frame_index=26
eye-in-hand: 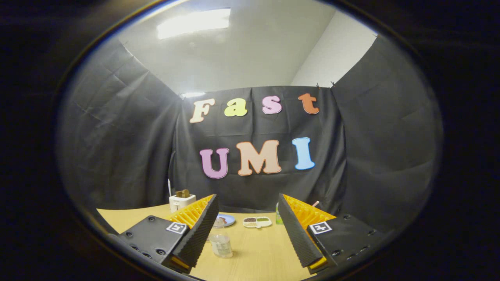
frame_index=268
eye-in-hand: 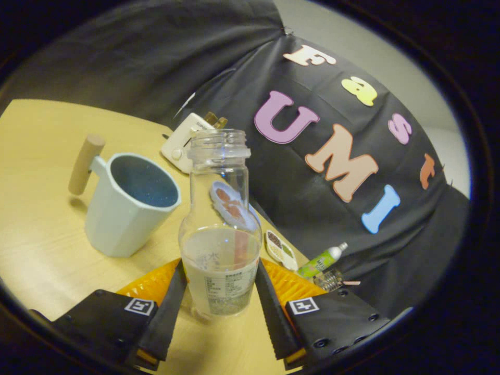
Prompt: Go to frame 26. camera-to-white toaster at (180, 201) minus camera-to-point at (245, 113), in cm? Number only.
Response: -69.1

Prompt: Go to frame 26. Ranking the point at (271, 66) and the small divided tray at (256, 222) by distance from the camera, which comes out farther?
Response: point at (271, 66)

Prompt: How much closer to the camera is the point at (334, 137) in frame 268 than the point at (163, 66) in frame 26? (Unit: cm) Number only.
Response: 15.4

